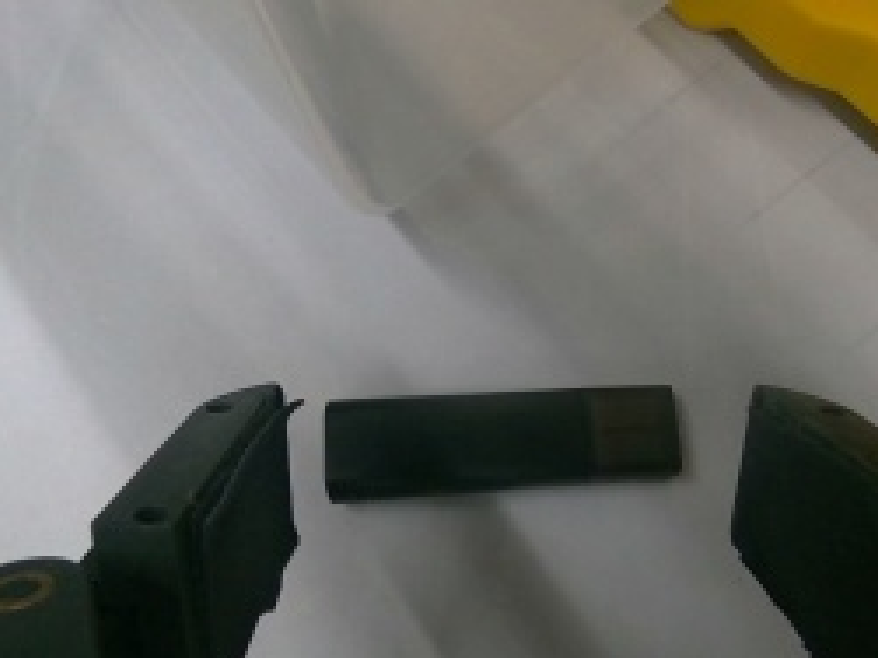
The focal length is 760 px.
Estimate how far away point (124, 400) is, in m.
0.147
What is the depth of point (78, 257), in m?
0.157
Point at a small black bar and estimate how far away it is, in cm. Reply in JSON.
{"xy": [473, 442], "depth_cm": 13.0}
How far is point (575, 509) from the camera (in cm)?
13.4
